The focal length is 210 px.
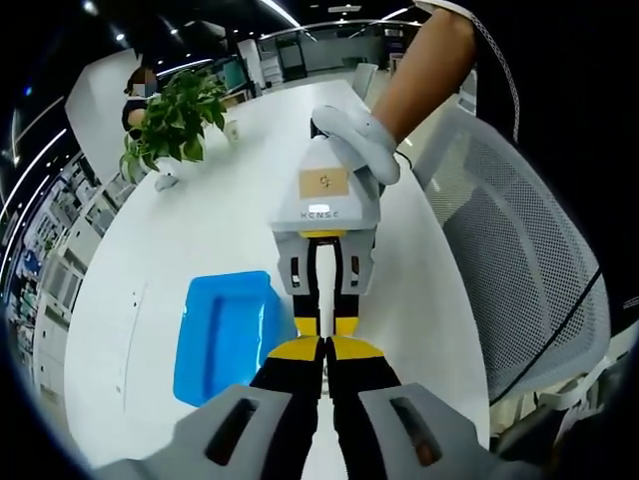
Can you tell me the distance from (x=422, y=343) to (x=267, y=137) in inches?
28.05

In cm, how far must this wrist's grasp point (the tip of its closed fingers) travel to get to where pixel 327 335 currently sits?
12.3

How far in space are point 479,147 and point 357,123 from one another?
29.1 cm

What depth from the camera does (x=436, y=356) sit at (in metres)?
0.19

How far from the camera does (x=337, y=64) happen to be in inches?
185.77

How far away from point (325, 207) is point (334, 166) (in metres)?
0.02

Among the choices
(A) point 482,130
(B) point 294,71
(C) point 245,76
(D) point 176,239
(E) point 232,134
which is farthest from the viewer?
(B) point 294,71

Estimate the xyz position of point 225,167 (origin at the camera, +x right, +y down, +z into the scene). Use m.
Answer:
(-0.294, -0.220, 0.556)

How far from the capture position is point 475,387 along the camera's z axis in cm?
14.7

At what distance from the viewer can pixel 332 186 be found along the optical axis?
10.4 centimetres

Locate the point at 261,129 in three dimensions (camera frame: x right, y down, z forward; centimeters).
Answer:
(-24.4, -43.6, 71.8)

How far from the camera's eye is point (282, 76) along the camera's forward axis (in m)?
5.02

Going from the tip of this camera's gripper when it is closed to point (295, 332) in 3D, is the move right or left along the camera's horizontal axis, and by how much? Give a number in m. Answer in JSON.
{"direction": "left", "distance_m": 0.038}

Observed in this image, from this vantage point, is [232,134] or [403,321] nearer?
[403,321]

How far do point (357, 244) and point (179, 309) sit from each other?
1.016ft

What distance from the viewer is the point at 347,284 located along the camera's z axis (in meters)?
0.18

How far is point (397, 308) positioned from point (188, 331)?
0.859 feet

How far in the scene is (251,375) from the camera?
0.672ft

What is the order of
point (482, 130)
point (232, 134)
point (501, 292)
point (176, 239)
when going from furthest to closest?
point (232, 134)
point (176, 239)
point (482, 130)
point (501, 292)

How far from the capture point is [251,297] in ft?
0.88

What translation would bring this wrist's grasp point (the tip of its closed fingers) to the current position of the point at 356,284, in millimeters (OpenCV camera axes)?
(25, -22, 60)

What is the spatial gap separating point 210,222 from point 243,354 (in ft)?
0.95

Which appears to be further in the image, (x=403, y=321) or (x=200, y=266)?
(x=200, y=266)

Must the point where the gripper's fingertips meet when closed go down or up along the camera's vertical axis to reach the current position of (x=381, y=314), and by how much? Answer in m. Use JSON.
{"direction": "down", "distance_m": 0.028}

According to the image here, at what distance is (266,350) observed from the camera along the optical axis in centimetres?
19.4

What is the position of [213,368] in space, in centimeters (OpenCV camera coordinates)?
(-14.5, 16.7, 21.2)

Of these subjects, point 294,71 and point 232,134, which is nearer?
point 232,134
